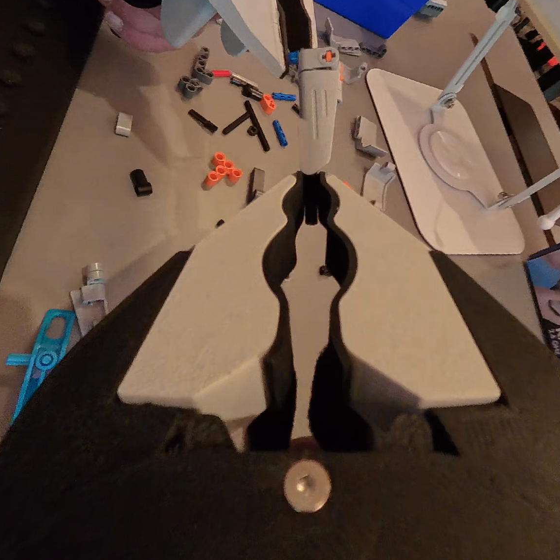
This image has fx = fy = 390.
depth of the point at [32, 461]
(in mm) 64 mm
Which one's nearer, the point at [102, 99] or the point at [14, 288]? The point at [14, 288]
Compute the depth of the point at [312, 313] in camera coordinates. (in mm) 268 mm
please estimate depth for the point at [118, 57]
(in mm) 261 mm
Work out how far the point at [297, 418] is from the camera's viewpoint. (in mm) 241 mm
